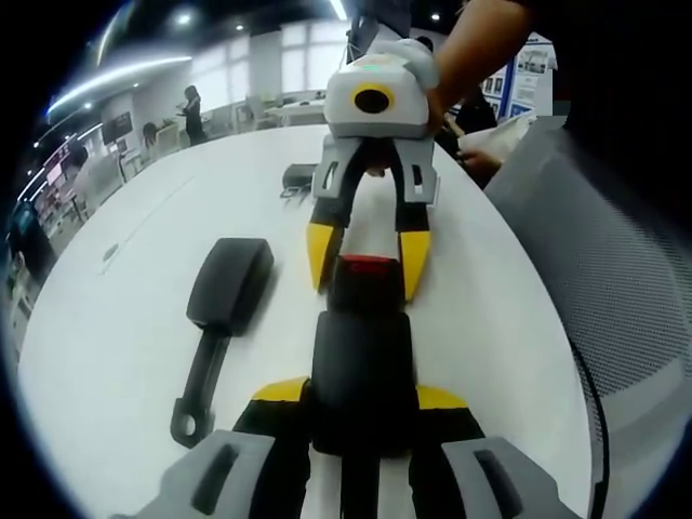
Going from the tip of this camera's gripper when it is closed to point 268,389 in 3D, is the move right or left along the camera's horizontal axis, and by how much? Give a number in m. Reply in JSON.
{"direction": "left", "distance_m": 0.044}

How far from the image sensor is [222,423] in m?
0.102

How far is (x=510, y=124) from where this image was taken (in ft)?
2.157

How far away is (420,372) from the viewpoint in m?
0.135

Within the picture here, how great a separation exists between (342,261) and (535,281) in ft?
0.680

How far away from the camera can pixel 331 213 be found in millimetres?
170

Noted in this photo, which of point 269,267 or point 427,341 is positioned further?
point 269,267

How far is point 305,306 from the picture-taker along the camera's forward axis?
0.543 ft

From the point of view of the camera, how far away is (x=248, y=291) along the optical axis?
149 mm

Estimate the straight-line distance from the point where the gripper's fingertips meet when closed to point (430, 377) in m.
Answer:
0.047

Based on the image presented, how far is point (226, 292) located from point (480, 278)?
0.693 ft

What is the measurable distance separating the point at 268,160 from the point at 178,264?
298mm

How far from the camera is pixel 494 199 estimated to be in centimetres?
30.5

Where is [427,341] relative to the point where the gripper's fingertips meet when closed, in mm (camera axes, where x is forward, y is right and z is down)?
(35, 46, -17)

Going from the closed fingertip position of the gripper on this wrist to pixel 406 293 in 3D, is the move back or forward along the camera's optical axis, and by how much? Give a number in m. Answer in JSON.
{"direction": "forward", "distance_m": 0.042}

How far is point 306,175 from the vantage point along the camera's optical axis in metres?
0.276

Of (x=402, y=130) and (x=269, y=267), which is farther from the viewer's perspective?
(x=269, y=267)

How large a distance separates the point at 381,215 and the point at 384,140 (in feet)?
0.312

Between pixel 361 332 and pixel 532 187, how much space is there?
11.80 inches

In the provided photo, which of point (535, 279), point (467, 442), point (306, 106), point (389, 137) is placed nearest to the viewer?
point (467, 442)

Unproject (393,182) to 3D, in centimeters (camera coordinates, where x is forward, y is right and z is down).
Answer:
(31.9, 5.5, -14.6)

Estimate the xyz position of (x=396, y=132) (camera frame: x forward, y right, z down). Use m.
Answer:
(0.153, 0.032, -0.117)

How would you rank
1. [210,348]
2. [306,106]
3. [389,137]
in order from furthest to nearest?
[306,106], [389,137], [210,348]

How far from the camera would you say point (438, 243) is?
8.78 inches

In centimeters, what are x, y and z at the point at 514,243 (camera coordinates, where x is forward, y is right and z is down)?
(23.6, 19.6, -4.6)

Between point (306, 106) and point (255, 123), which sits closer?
point (306, 106)
